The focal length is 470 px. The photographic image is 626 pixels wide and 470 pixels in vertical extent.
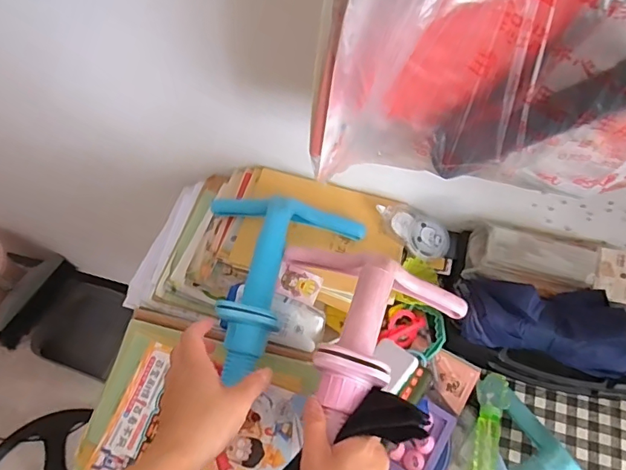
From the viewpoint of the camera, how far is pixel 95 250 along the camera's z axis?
4.623 feet

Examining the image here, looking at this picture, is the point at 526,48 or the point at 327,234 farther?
the point at 327,234

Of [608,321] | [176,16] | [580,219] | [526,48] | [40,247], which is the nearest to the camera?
[526,48]

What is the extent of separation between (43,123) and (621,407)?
52.07 inches

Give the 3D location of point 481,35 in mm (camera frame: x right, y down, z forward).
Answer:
(113, -133, 317)

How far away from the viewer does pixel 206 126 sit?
135.3 cm

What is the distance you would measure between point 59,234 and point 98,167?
223mm

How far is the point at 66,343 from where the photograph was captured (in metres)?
1.38

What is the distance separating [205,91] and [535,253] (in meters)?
1.01

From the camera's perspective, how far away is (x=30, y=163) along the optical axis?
4.030ft

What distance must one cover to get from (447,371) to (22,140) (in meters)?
1.15

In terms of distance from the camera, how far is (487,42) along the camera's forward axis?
31.7cm

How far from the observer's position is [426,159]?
0.41 meters

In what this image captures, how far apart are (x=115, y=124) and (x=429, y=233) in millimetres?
1003

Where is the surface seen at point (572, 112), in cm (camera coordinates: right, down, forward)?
(18.2, -8.6, 33.0)

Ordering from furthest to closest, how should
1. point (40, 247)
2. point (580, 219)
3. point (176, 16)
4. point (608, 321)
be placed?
point (40, 247), point (176, 16), point (580, 219), point (608, 321)

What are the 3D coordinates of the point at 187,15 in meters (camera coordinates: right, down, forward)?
(-0.314, -0.550, 1.195)

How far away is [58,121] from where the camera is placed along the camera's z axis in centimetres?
121.8

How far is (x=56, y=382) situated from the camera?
4.532ft

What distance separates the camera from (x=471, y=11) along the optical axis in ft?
1.01

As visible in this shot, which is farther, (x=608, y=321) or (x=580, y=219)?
(x=580, y=219)

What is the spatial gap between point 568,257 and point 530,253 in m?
0.04

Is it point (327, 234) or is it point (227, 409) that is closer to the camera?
point (227, 409)
